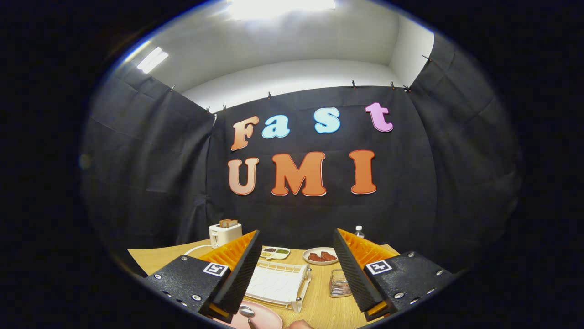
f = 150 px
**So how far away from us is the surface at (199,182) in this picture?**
100.8 cm

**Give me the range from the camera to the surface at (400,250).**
62.3 cm

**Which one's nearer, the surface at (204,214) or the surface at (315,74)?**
The surface at (204,214)

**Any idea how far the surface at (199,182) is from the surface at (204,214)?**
30.0 cm

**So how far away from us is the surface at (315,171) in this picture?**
89.7 cm

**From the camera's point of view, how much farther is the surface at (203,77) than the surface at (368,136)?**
66.9 cm

